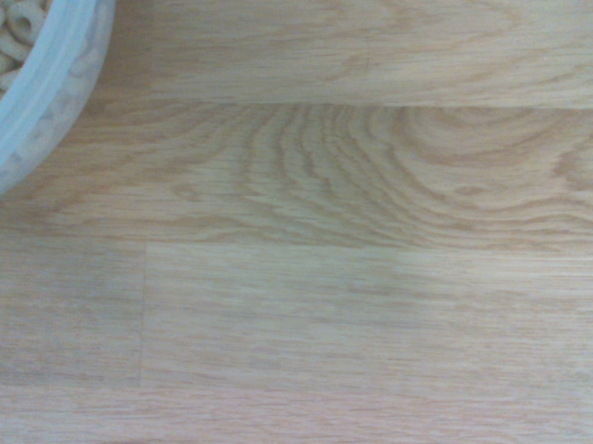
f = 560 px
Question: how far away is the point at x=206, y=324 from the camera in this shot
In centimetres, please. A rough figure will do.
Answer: The depth is 19 centimetres.

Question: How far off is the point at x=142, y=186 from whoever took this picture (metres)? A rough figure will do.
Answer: Around 0.20 metres.

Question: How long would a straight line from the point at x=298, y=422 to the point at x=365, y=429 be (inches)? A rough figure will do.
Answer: About 1 inch.

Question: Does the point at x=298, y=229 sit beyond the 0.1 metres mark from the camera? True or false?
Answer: true

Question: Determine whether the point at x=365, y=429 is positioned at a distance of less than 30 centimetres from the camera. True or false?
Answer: true

